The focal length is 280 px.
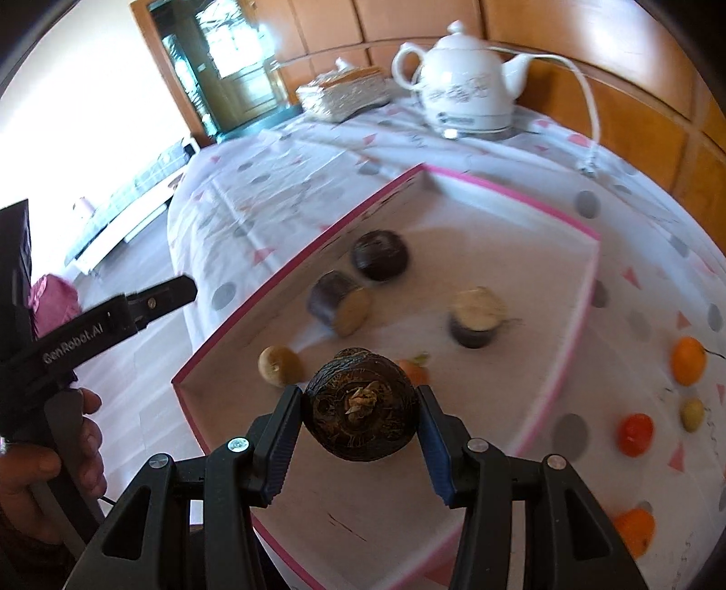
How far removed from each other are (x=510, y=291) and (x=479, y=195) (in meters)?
0.11

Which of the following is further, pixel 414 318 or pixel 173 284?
pixel 414 318

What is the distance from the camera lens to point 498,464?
0.208ft

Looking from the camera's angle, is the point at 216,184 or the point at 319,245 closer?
the point at 319,245

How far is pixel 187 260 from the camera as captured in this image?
1.090ft

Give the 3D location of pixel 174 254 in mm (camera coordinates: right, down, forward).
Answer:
(-286, -96, 363)

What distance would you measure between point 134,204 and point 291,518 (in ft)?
8.11

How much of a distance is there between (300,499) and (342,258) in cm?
18.6

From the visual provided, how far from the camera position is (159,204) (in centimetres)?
171.8

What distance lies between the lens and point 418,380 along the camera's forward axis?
0.479 feet

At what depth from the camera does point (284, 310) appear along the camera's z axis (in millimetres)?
216

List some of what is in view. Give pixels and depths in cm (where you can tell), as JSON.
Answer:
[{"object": "dark round fruit", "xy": [361, 406], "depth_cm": 9.8}, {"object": "small yellow fruit", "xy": [692, 413]}, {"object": "carrot", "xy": [415, 370]}, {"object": "pink-rimmed tray", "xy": [586, 295], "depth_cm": 13.8}, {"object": "pale round fruit", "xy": [279, 366], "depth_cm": 16.4}, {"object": "red fruit", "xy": [635, 434]}]

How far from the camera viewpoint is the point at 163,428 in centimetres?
77.8

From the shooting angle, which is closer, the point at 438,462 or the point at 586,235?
the point at 438,462

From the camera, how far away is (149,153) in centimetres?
163.8

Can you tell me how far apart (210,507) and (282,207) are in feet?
1.07

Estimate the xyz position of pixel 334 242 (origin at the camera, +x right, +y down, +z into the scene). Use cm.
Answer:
(-1.9, -6.1, 22.5)

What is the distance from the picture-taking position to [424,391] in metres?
0.11
